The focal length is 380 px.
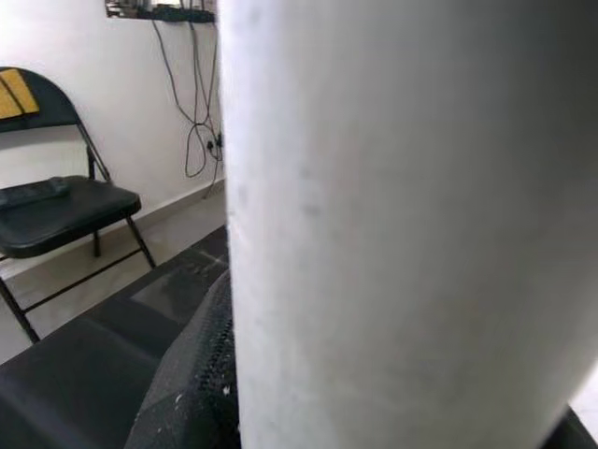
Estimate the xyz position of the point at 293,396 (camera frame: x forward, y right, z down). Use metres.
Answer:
(0.065, -0.001, 0.030)

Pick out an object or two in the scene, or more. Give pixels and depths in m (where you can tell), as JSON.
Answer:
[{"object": "leg", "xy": [403, 215], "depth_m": 0.052}, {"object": "black folding chair", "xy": [55, 200]}]

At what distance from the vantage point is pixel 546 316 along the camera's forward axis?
0.197 ft

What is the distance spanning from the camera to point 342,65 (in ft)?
0.156

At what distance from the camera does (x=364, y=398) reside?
63 mm

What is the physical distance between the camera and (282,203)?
0.055m

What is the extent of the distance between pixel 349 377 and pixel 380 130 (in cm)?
3.9

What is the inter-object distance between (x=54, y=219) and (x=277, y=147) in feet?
3.334

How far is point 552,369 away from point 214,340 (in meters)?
0.060

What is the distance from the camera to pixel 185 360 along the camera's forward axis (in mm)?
68

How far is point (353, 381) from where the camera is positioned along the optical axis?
6.2cm

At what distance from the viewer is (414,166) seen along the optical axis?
1.96 inches

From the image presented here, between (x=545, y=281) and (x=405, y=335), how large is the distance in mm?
22

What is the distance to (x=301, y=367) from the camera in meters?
0.063

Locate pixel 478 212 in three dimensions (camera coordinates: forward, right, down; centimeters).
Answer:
(5.2, 2.5, -0.1)
